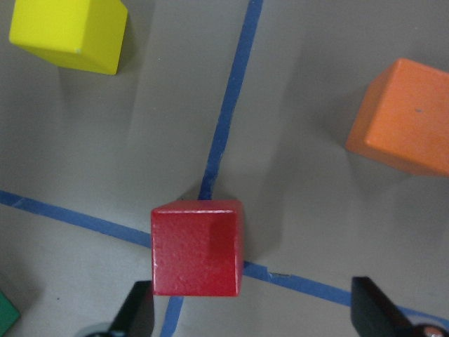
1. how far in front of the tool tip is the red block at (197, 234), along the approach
1 inch
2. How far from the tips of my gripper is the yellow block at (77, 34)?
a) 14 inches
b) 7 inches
b
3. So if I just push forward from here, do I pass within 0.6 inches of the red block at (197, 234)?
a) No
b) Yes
a
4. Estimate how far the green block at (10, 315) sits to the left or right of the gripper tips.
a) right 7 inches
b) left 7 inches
b
